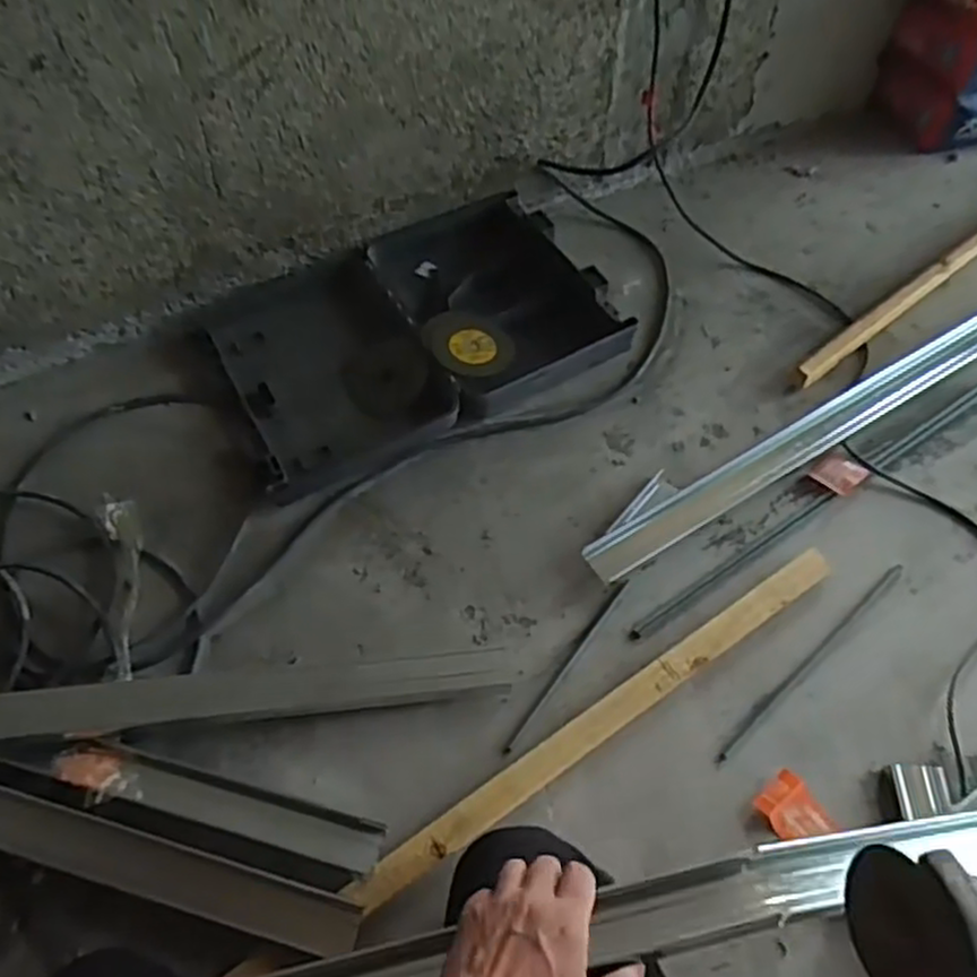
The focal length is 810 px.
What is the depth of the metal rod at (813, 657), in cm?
85.4
